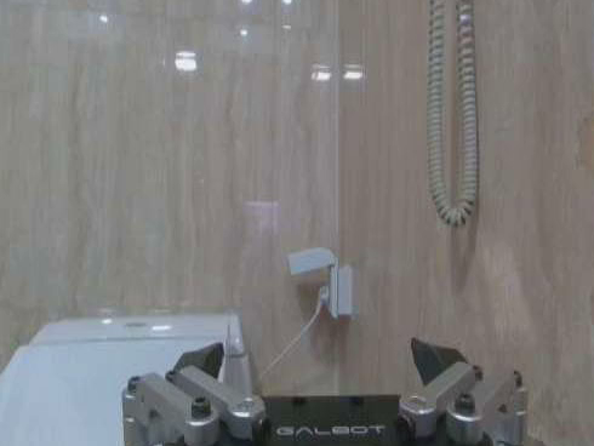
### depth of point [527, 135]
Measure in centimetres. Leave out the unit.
33.0

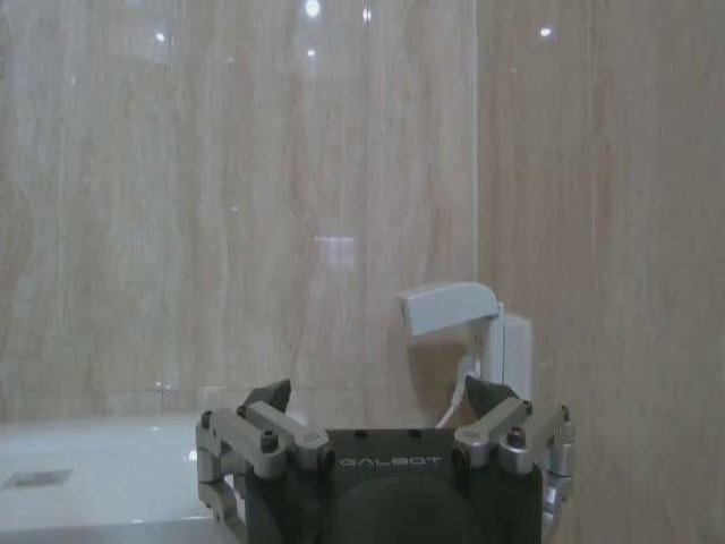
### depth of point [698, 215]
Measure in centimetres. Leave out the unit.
24.3

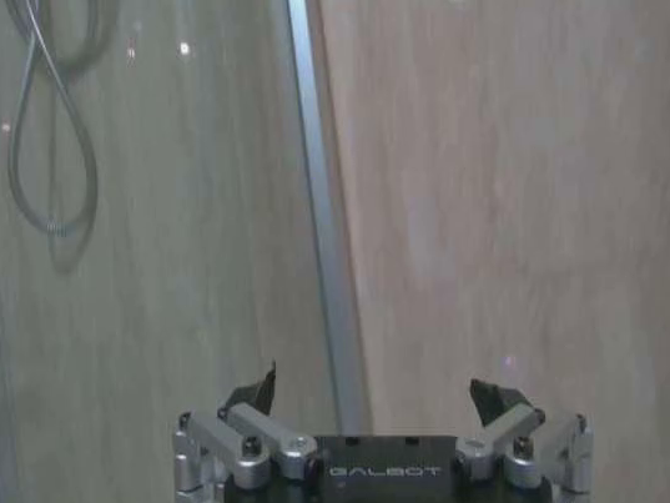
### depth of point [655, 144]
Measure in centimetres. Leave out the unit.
36.6

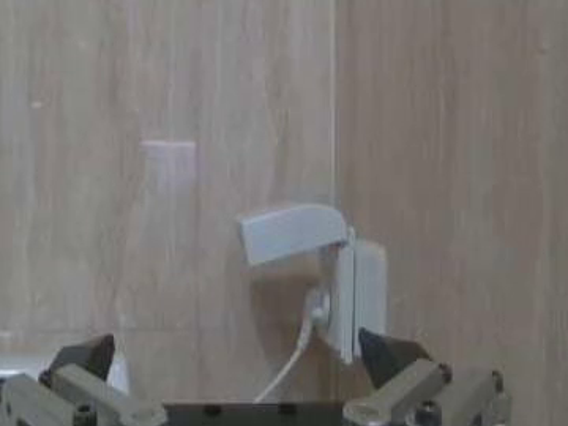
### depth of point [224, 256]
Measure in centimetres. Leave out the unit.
59.1

